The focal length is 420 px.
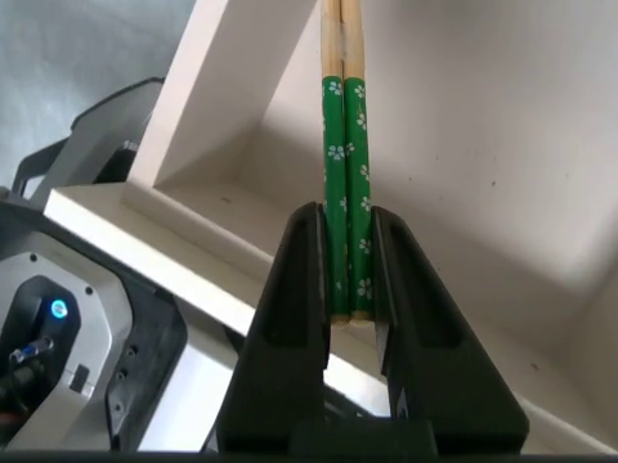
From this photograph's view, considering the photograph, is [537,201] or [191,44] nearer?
[191,44]

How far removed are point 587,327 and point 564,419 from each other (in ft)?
0.35

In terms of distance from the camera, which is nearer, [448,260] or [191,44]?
[191,44]

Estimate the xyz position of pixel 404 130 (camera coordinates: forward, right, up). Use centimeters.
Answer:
(36.2, 8.2, 8.7)

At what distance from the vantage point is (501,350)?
323mm

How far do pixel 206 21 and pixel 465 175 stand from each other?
237 millimetres

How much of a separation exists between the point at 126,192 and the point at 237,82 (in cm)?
10.7

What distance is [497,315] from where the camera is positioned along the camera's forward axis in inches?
14.92

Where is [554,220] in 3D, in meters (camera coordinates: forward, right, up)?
(0.352, 0.206, 0.009)

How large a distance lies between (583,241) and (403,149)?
0.17m

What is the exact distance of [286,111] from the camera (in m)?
0.38

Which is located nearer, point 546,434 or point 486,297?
point 546,434

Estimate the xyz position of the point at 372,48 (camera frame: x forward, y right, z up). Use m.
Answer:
(0.353, 0.053, 0.154)

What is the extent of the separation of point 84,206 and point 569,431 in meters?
0.31

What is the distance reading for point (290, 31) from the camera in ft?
1.11

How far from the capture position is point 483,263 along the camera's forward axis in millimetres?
372

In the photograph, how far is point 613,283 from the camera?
0.32 metres

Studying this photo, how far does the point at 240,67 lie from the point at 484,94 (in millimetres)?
197

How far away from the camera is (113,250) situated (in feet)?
0.81

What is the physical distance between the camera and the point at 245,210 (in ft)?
1.09

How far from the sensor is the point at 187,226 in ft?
0.90
